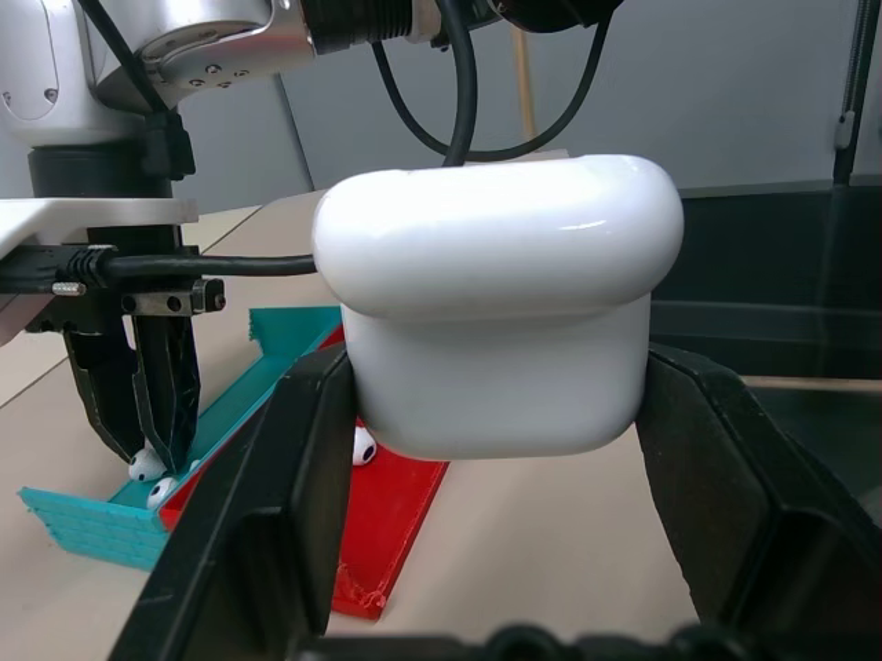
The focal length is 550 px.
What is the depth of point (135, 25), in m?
0.19
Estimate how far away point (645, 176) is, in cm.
7.0
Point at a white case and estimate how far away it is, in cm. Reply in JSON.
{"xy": [496, 310], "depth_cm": 7.4}
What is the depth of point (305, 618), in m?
0.07
